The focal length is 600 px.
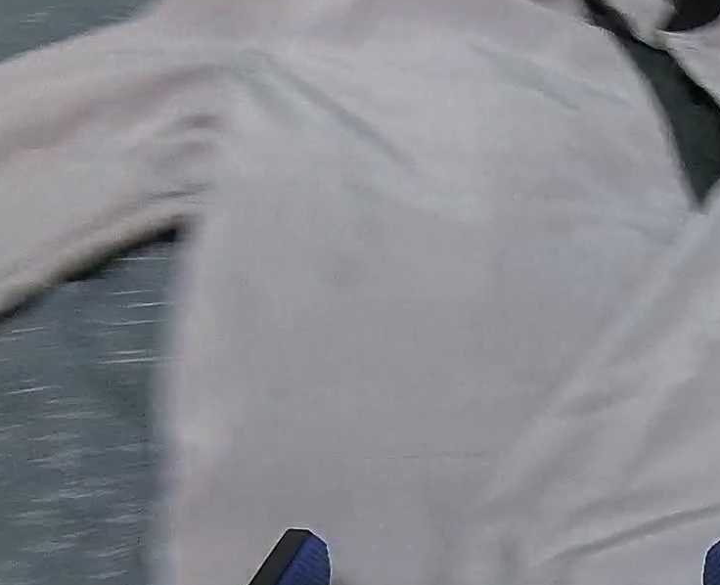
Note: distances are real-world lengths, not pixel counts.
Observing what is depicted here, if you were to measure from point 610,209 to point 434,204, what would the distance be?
0.084 m

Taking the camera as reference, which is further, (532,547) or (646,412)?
(646,412)

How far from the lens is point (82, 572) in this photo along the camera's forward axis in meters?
0.148

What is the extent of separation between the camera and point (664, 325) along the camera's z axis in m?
0.208

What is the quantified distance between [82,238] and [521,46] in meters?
0.239

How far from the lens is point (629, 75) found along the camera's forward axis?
0.313 metres

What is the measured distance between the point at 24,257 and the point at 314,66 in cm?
15.0

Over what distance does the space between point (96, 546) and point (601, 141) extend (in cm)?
27.2

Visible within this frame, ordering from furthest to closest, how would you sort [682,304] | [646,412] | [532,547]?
[682,304] > [646,412] > [532,547]

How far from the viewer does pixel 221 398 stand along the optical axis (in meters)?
0.169

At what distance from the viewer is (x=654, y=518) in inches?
6.22

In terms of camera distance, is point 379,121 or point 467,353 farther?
point 379,121

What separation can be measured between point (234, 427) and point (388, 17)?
225mm

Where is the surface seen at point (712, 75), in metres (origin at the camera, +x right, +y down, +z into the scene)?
(0.242, -0.167, 0.357)

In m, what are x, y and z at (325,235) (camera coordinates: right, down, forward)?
(-0.012, -0.020, 0.206)

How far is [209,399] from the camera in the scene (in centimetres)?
16.9

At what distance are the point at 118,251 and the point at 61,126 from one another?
77 mm

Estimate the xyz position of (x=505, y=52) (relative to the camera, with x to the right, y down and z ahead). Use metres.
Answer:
(0.070, -0.130, 0.294)

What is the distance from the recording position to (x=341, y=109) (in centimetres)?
24.5

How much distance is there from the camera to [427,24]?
0.960 ft

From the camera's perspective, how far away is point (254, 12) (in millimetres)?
289

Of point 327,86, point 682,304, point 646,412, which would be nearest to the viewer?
point 646,412
